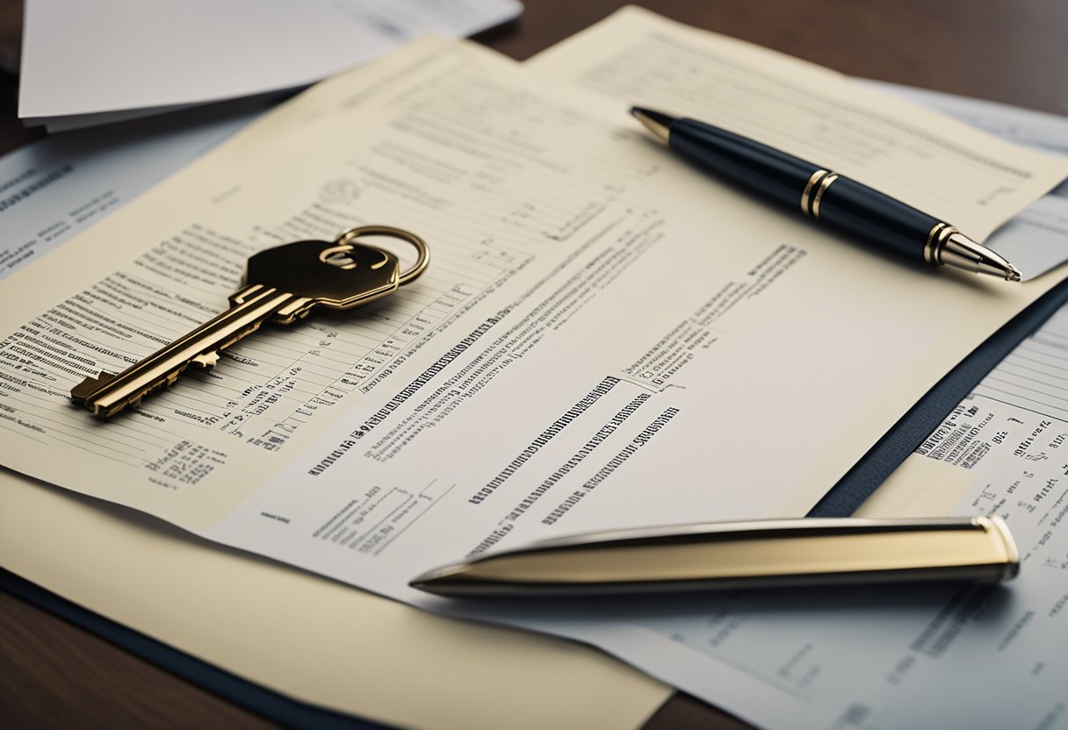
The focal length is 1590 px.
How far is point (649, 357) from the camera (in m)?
0.414
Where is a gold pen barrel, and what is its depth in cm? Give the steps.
Location: (740, 559)
Edges: (415, 581), (1013, 547)
Span in pixels = sqrt((1013 - 415)^2 + (581 - 547)^2) = 599 px
True span ≈ 13.2 cm
Distance = focal length * true span / span in pixels = 1590 * 13.2 / 599 = 35.0 cm
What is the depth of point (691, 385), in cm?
40.5
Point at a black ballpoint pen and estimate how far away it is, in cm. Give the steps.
Location: (826, 196)
Edges: (631, 110), (1018, 276)
Span in pixels = sqrt((1018 - 631)^2 + (276 - 110)^2) = 421 px
True span ≈ 12.1 cm
Distance = focal length * true span / span in pixels = 1590 * 12.1 / 421 = 45.7 cm
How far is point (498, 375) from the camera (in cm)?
40.9
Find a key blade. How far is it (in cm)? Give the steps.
Location: (184, 354)
Edges: (85, 407), (288, 294)
Span in pixels = sqrt((288 - 85)^2 + (407 - 294)^2) = 232 px
True span ≈ 5.9 cm
Distance = focal length * true span / span in pixels = 1590 * 5.9 / 232 = 40.4 cm
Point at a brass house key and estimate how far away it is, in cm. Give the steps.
Location: (263, 302)
Edges: (77, 401), (414, 235)
Span in pixels = sqrt((414 - 77)^2 + (401 - 235)^2) = 376 px
True span ≈ 10.0 cm
Distance = focal length * true span / span in pixels = 1590 * 10.0 / 376 = 42.3 cm
